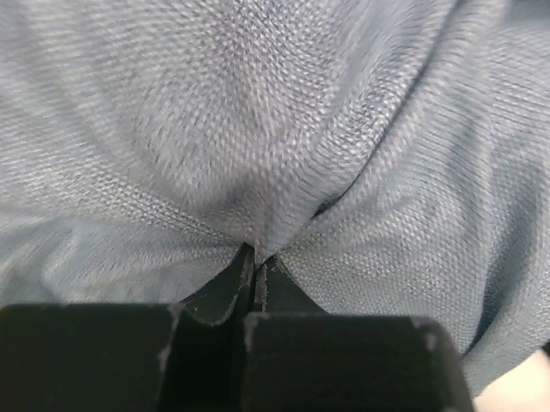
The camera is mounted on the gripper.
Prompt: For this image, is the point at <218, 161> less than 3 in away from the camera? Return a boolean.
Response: false

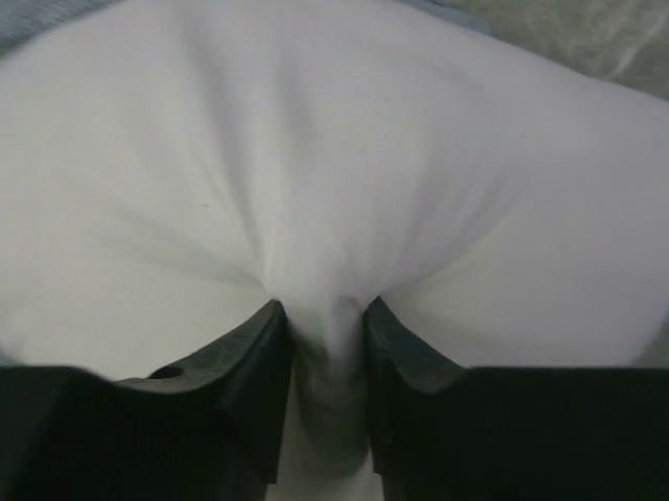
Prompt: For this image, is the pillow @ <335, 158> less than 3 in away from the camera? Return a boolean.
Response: false

